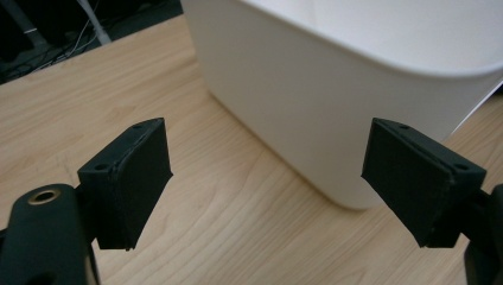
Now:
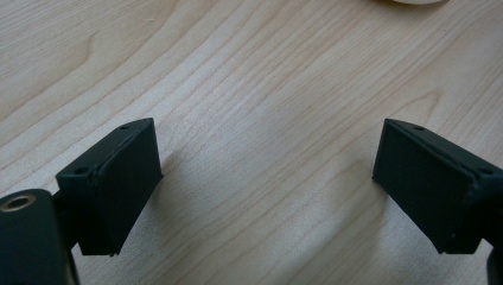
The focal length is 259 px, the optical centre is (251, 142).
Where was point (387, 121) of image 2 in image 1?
on the gripper
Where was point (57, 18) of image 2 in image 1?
hidden
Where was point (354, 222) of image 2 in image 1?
out of view
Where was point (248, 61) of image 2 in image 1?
[251, 240]
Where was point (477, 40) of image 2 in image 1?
[392, 233]
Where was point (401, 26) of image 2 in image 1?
[346, 219]
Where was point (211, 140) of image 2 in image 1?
out of view
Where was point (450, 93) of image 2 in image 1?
[370, 272]
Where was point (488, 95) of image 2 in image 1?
[394, 276]
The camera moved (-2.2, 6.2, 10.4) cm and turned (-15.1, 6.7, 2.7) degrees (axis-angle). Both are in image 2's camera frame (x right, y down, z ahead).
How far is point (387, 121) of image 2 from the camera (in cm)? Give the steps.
Match in image 1: it moves with the camera, so can't triangulate
Depth ≈ 8.7 cm
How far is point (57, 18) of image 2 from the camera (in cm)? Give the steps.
Match in image 1: hidden, so can't triangulate
Depth ≈ 13.0 cm
